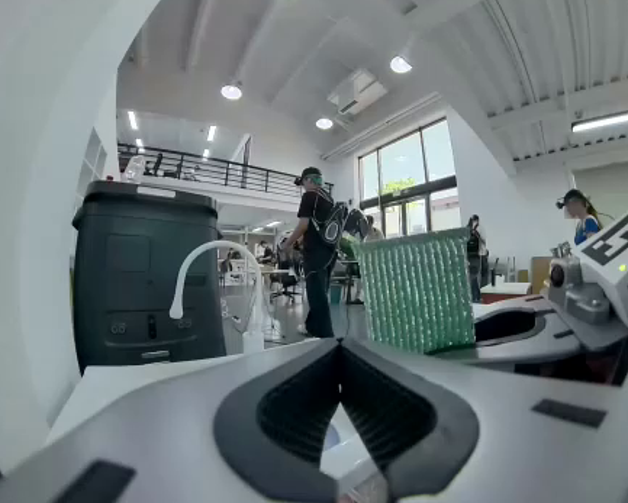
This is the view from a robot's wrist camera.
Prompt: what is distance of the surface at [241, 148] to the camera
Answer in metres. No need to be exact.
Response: 5.68 m, roughly.

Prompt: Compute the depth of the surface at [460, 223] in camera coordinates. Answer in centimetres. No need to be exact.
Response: 386 cm from the camera.

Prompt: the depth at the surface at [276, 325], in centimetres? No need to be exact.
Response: Roughly 262 cm from the viewpoint.

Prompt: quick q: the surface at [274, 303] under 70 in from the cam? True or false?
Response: false

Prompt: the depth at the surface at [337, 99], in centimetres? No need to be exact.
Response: 485 cm or so.

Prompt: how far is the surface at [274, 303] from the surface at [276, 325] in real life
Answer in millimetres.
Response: About 1090 mm.

